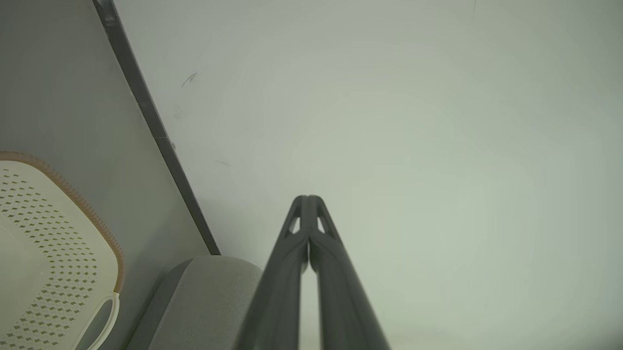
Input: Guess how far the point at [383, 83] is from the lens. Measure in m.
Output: roughly 0.385 m
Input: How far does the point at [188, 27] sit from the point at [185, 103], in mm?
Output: roughly 127 mm
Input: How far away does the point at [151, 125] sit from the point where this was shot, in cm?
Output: roughly 45.4 cm
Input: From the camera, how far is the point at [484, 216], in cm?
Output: roughly 48.0 cm
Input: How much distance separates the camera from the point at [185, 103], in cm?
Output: roughly 43.3 cm
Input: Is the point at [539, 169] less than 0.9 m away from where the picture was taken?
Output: yes
